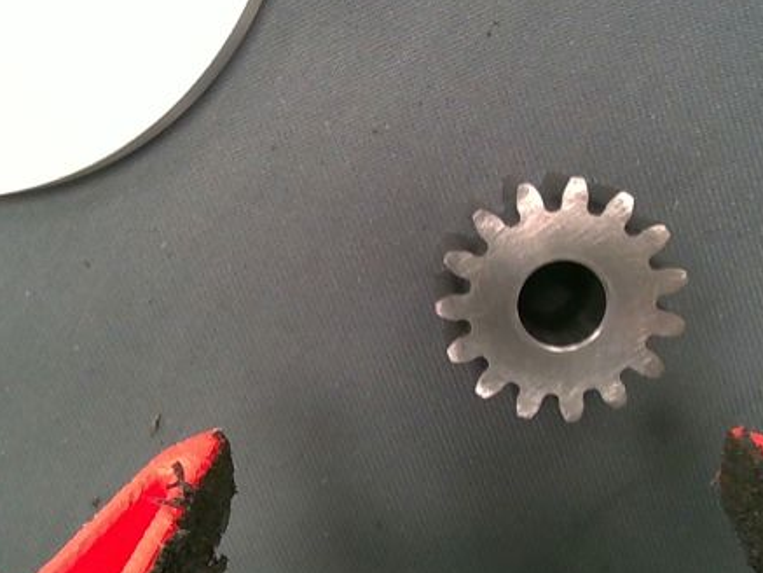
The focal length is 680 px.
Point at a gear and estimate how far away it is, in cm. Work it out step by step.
Position in the image: (559, 308)
Edges: (554, 395), (569, 181)
Apparent size = sqrt((569 - 554)^2 + (395 - 181)^2) = 215 px
True size ≈ 3.7 cm
Distance = focal length * true size / apparent size = 680 * 3.7 / 215 = 11.7 cm
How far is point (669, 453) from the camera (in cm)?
14.5
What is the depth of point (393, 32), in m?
0.13
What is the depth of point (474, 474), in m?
0.15
